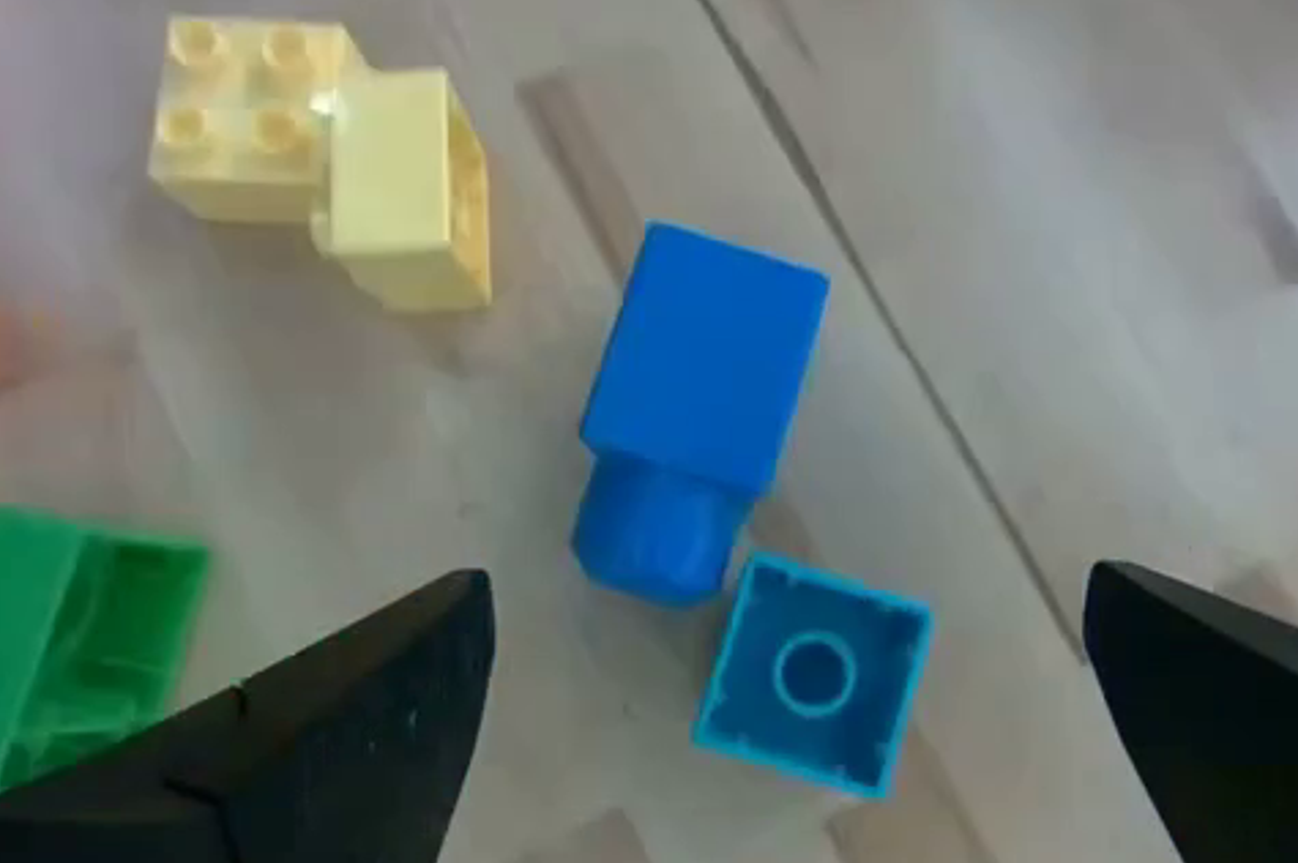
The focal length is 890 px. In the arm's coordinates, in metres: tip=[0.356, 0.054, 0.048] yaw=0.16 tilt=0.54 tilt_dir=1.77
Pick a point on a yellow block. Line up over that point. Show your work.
Yellow block: pixel (340, 129)
Spot straight below the gripper: (798, 618)
Error right in the picture ≈ -0.075 m
Error up in the picture ≈ 0.079 m
Picture right, in the arm's axes = (cos(yaw), sin(yaw)) = (cos(0.16), sin(0.16)) = (0.987, 0.159)
Picture up, in the arm's axes = (-sin(yaw), cos(yaw)) = (-0.159, 0.987)
Move = error right × picture right + error up × picture up = -0.075 × (0.987, 0.159) + 0.079 × (-0.159, 0.987) = (-0.087, 0.066) m
Goal = tip + move = (0.356, 0.054) + (-0.087, 0.066) = (0.269, 0.120) m
Length of the move = √((-0.087)² + 0.066²) = 0.109 m
Lined up already (within 0.02 m)? 0.109 ≥ 0.02, so no
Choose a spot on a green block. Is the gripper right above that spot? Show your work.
Green block: pixel (9, 648)
Spot straight below the gripper: (798, 618)
Error right in the picture ≈ -0.117 m
Error up in the picture ≈ -0.005 m
Picture right, in the arm's axes = (cos(yaw), sin(yaw)) = (cos(0.16), sin(0.16)) = (0.987, 0.159)
Picture up, in the arm's axes = (-sin(yaw), cos(yaw)) = (-0.159, 0.987)
Move = error right × picture right + error up × picture up = -0.117 × (0.987, 0.159) + (-0.005) × (-0.159, 0.987) = (-0.115, -0.024) m
Goal = tip + move = (0.356, 0.054) + (-0.115, -0.024) = (0.241, 0.030) m
Length of the move = √((-0.115)² + (-0.024)²) = 0.117 m
Lined up (within 0.02 m)? 0.117 ≥ 0.02, so no
